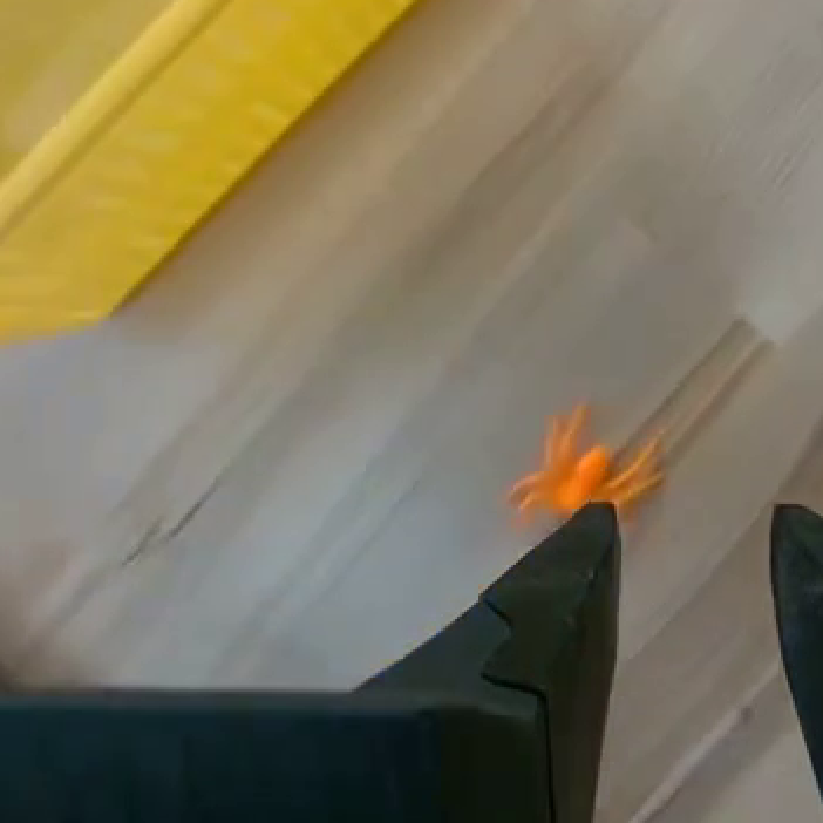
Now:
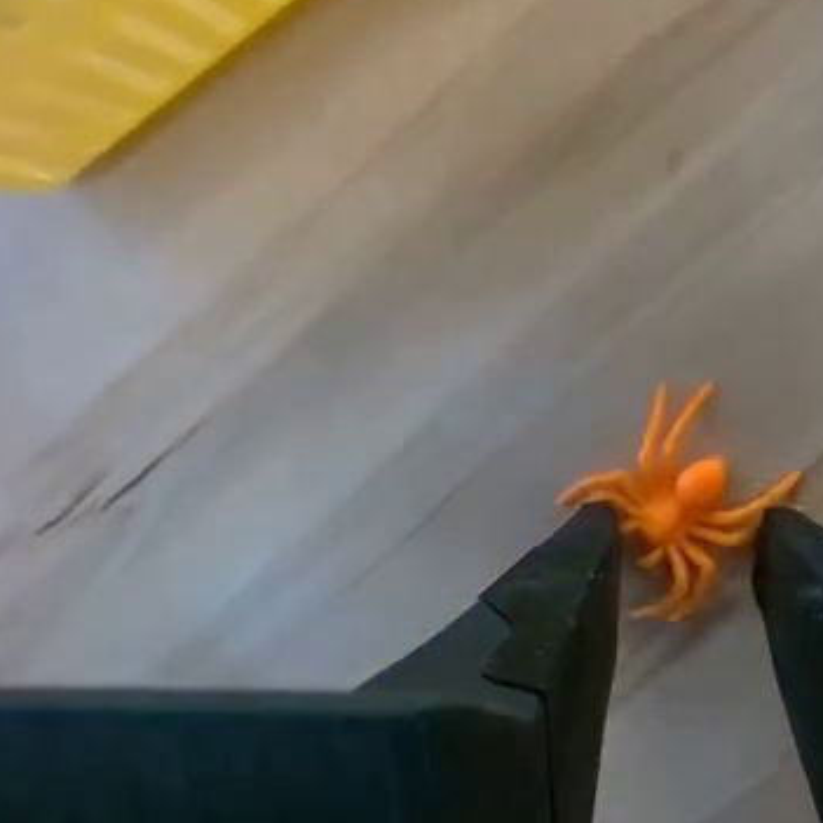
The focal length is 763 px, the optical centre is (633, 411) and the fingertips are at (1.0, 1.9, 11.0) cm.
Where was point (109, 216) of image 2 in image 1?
[146, 326]
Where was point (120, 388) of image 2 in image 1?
[167, 454]
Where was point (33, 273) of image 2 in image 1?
[91, 382]
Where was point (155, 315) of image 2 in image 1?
[184, 399]
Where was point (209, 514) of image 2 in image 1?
[242, 532]
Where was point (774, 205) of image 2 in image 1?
[595, 255]
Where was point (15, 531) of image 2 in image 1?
[107, 565]
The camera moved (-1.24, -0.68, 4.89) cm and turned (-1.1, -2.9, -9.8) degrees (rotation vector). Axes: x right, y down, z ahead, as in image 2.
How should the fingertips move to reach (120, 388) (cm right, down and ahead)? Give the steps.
In image 1: (167, 454)
Lens distortion: small
Without the rotation = (167, 454) rotated by (1.1, 2.9, 9.8) degrees = (219, 364)
Shift in x = 219 - 120 = 99 px
Pixels from centre = 219 - 633 = -414 px
Depth = (focal length * move right - pixels from centre * move ahead) / shift = (763 * (-1.24) - (-414) * 4.89) / 99 = (-946.12 - (-2024.46)) / 99 = 1078.34 / 99 = 10.9 cm
Right of the camera = (x - centre x) * depth / focal length = (120 - 633) * 10.9 / 763 = -7.3 cm
Down from the camera = (y - centre y) * depth / focal length = (388 - 411) * 10.9 / 763 = -0.3 cm
Offset = (right, down, depth) - fingertips = (-7.3, -0.3, 10.9) - (1.0, 1.9, 11.0) = (-8.3, -2.2, -0.1) cm
Would closing now pinch that exact spot? no
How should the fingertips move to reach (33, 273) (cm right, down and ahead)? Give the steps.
In image 1: (91, 382)
Lens distortion: small
Without the rotation = (91, 382) rotated by (1.1, 2.9, 9.8) degrees = (159, 283)
Shift in x = 159 - 33 = 126 px
Pixels from centre = 159 - 633 = -474 px
Depth = (focal length * move right - pixels from centre * move ahead) / shift = (763 * (-1.24) - (-474) * 4.89) / 126 = (-946.12 - (-2317.86)) / 126 = 1371.74 / 126 = 10.9 cm
Right of the camera = (x - centre x) * depth / focal length = (33 - 633) * 10.9 / 763 = -8.6 cm
Down from the camera = (y - centre y) * depth / focal length = (273 - 411) * 10.9 / 763 = -2.0 cm
Offset = (right, down, depth) - fingertips = (-8.6, -2.0, 10.9) - (1.0, 1.9, 11.0) = (-9.6, -3.9, -0.1) cm
Would closing now pinch that exact spot? no
